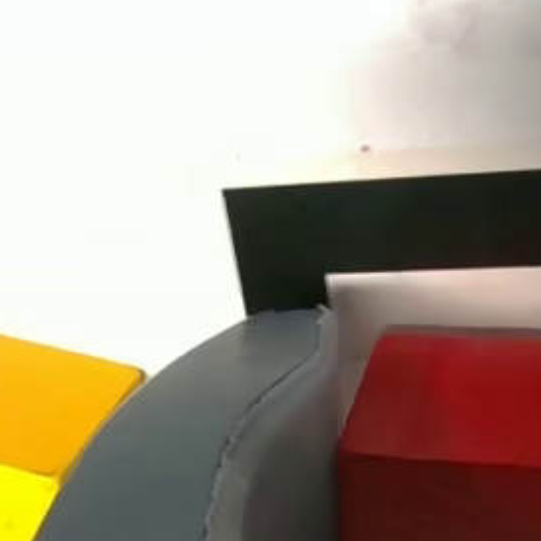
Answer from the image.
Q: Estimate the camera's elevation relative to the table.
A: 139 mm
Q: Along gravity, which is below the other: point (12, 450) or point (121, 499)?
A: point (12, 450)
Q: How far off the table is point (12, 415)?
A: 24 mm
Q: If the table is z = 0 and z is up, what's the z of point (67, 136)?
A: 0 mm
